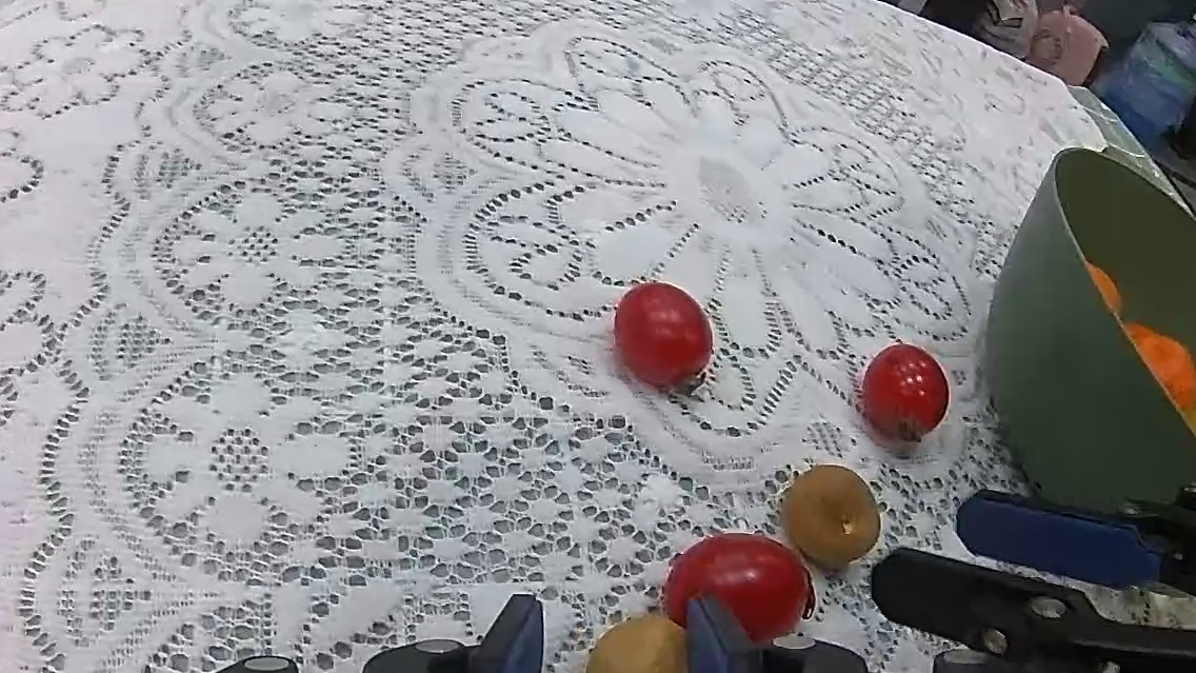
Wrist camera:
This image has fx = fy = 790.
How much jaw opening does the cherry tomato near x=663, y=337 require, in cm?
2.8 cm
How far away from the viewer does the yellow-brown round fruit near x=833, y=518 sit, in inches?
Its depth is about 8.0 in.
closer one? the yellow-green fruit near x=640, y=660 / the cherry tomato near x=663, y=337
The yellow-green fruit.
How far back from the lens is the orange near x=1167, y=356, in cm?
It's roughly 25.9 cm from the lens.
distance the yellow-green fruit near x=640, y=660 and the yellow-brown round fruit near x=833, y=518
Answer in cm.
Somewhere around 7.1 cm.
